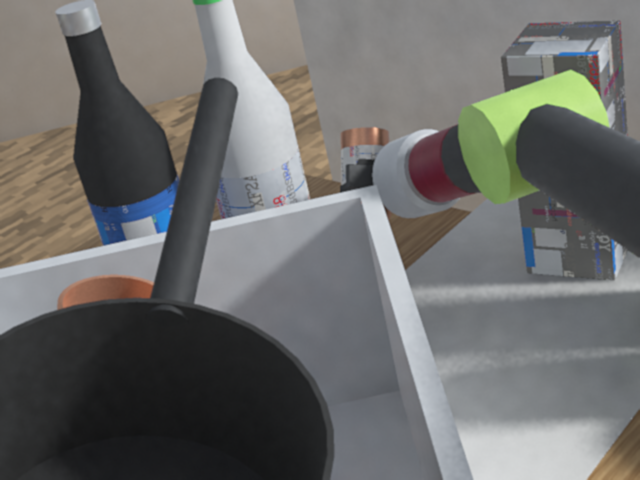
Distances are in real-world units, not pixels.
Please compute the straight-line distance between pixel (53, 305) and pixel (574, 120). The estimated distance from pixel (574, 120) to pixel (53, 305) is 37.2 centimeters.
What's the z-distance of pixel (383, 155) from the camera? The camera sees pixel (383, 155) at a depth of 82.3 centimeters.
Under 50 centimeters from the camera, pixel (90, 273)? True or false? false
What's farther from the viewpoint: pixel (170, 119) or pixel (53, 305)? Out of pixel (170, 119) and pixel (53, 305), the one further from the camera is pixel (170, 119).
